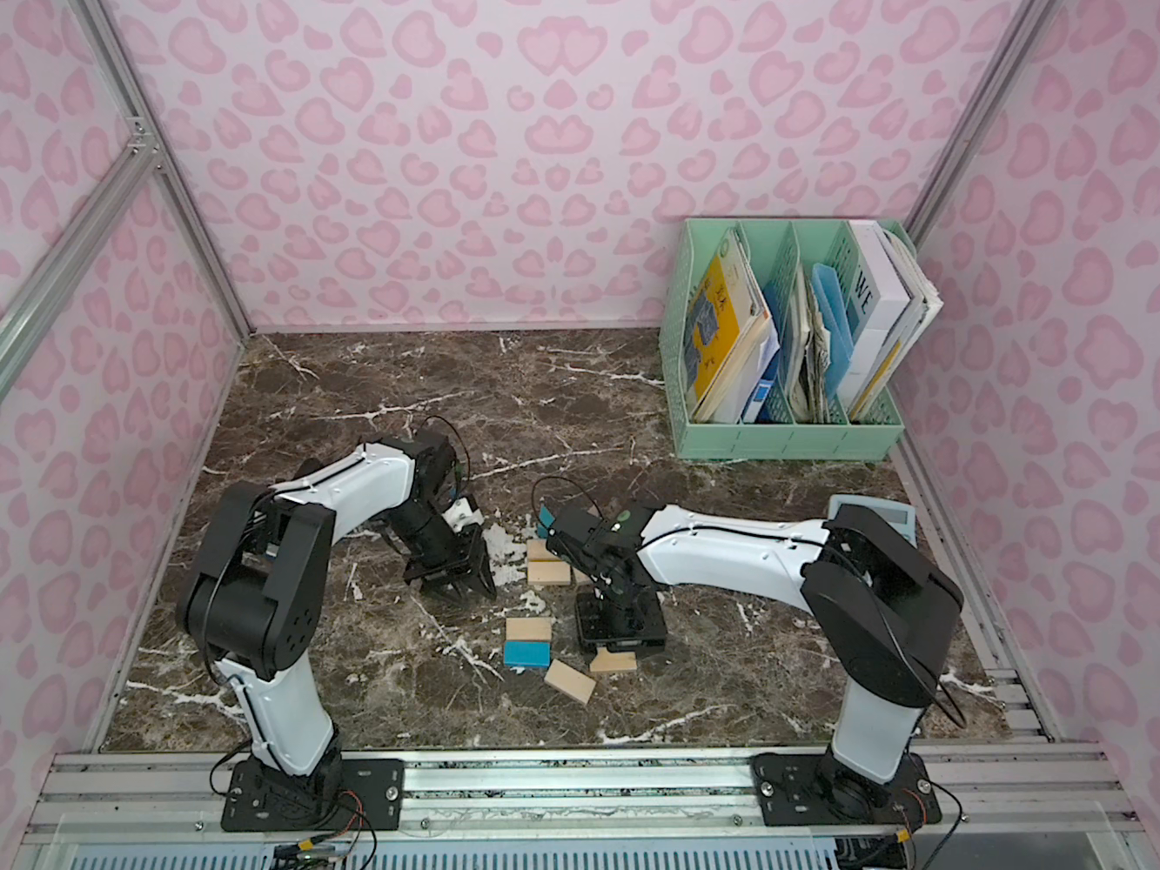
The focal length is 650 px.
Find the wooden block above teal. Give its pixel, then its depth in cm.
(518, 629), 86.8 cm
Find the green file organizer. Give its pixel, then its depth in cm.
(790, 337), 94.0 cm
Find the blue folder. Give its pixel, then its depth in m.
(834, 314), 0.904 m
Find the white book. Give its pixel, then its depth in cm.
(891, 303), 90.1 cm
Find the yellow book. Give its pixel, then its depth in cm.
(727, 312), 97.1 cm
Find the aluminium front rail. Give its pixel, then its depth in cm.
(996, 799), 74.5 cm
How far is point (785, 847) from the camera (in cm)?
71.8
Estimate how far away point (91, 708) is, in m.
0.849
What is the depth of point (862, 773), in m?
0.629
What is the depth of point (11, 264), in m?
0.731
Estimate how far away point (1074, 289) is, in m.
0.818
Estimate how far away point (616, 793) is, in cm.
76.5
